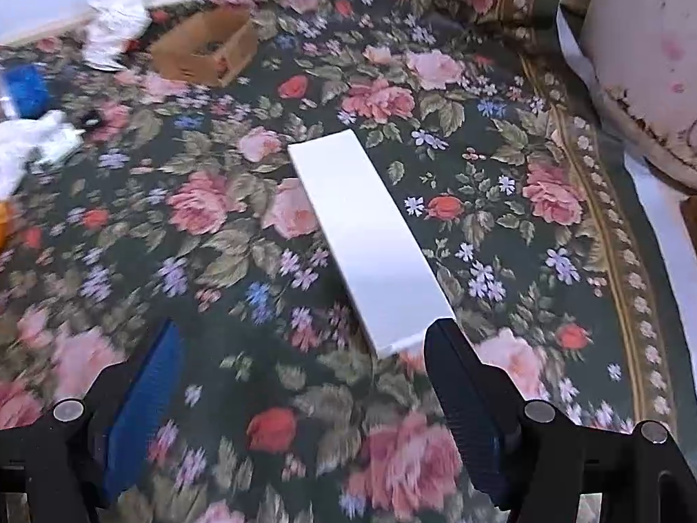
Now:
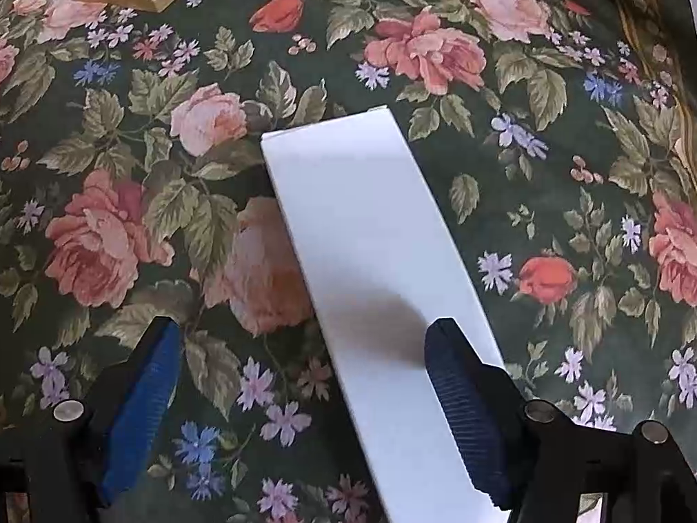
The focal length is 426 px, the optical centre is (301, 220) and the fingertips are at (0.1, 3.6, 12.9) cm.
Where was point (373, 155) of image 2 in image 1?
[344, 151]
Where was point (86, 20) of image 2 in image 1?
[175, 91]
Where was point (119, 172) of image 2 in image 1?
[211, 171]
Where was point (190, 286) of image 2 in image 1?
[254, 220]
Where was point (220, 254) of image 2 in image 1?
[269, 205]
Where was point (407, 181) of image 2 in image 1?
[360, 161]
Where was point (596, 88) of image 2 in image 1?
[486, 108]
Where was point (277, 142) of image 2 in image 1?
[296, 148]
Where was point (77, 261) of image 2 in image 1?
[190, 214]
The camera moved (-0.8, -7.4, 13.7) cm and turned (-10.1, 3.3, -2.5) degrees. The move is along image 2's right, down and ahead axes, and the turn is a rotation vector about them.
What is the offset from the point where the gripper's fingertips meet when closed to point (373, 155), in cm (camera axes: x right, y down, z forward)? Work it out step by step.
In image 1: (344, 151)
Lens distortion: small
With the camera's turn undone = (344, 151) rotated by (10.1, -3.3, 2.5) degrees = (325, 73)
Parallax in y = 73 − 155 = -82 px
Pixels from centre = 73 − 220 = -147 px
Depth = (focal length × move down − pixels from centre × move ahead) / parallax = (426 × (-7.4) − (-147) × 13.7) / (-82) = (-3152.4 − (-2013.9)) / (-82) = -1138.5 / (-82) = 13.9 cm
Right of the camera = (x − centre x) × depth / focal length = (373 − 301) × 13.9 / 426 = 2.3 cm
Down from the camera = (y − centre y) × depth / focal length = (155 − 220) × 13.9 / 426 = -2.1 cm
From the fingertips = (right, down, depth) − fingertips = (2.3, -2.1, 13.9) − (0.1, 3.6, 12.9) = (2.2, -5.7, 1.0) cm
Between the fingers? no
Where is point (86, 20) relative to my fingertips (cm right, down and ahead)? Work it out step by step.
In image 1: (175, 91)
Lens distortion: too large to triangulate
Depth ≈ 20.2 cm
Right of the camera ≈ -12.3 cm
Down from the camera ≈ -11.5 cm
From the fingertips = (right, down, depth) − fingertips = (-12.3, -11.5, 20.2) − (0.1, 3.6, 12.9) = (-12.4, -15.1, 7.3) cm
Between the fingers? no
